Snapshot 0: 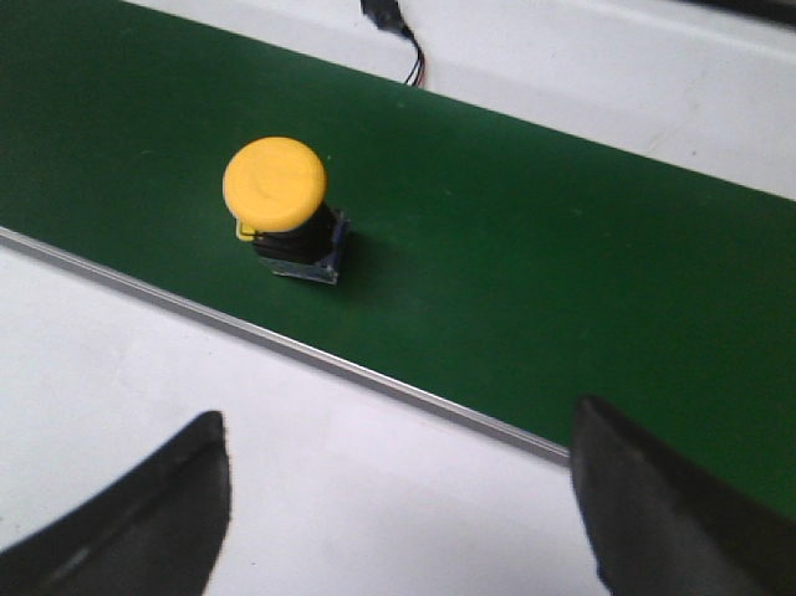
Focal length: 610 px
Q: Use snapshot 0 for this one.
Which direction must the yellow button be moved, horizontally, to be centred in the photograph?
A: right
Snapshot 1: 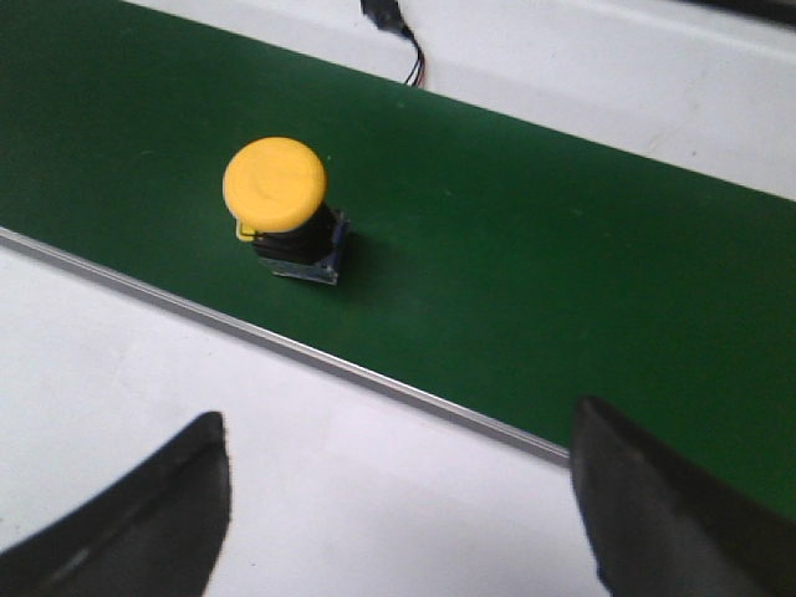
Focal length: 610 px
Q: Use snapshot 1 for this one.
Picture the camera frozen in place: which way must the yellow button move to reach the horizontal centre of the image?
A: right
